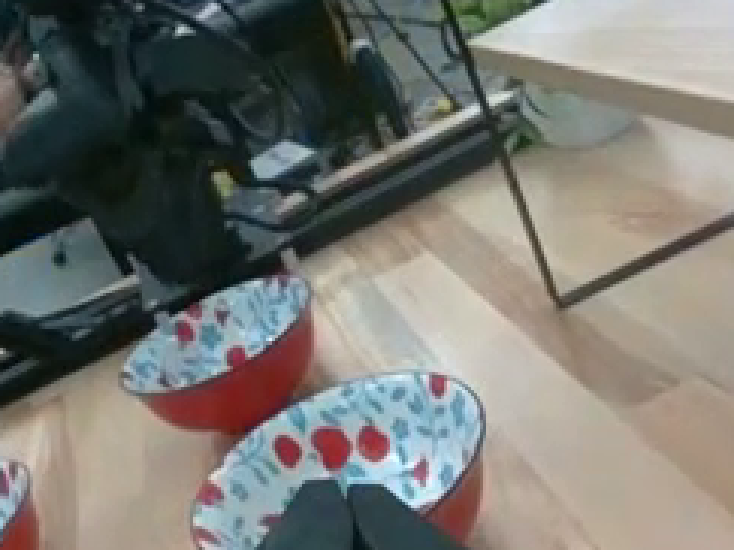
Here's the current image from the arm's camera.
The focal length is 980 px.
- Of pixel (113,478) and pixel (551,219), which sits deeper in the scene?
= pixel (551,219)
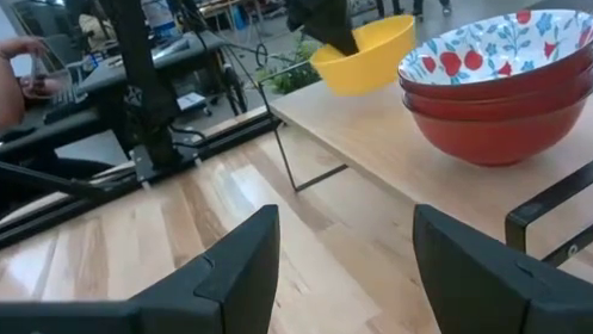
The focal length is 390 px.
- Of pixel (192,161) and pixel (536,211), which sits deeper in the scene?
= pixel (192,161)
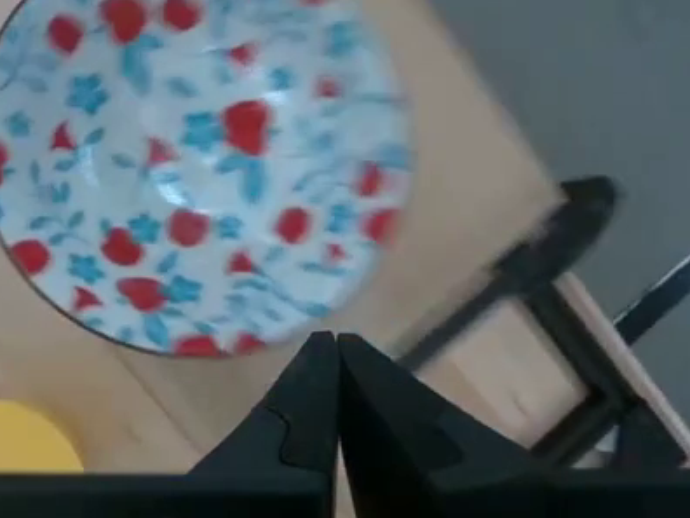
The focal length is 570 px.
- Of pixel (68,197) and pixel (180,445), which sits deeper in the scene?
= pixel (180,445)
